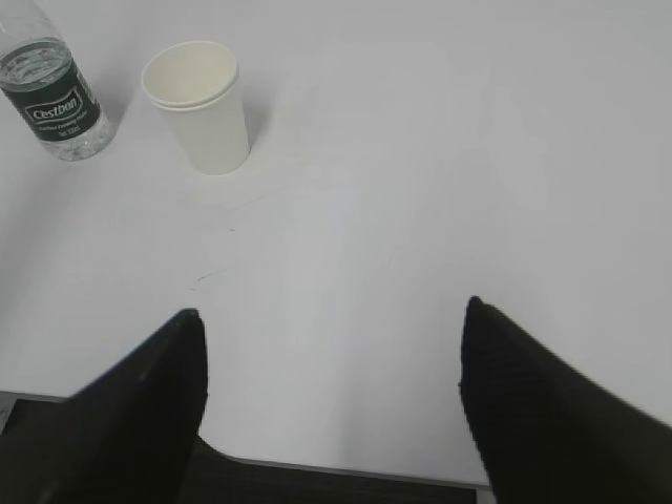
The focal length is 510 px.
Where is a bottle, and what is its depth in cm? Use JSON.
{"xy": [53, 95], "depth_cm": 40.5}
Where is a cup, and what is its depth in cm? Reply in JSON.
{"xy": [200, 105], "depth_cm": 36.5}
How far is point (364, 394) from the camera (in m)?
0.33
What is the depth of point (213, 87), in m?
0.41
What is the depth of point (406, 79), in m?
0.50
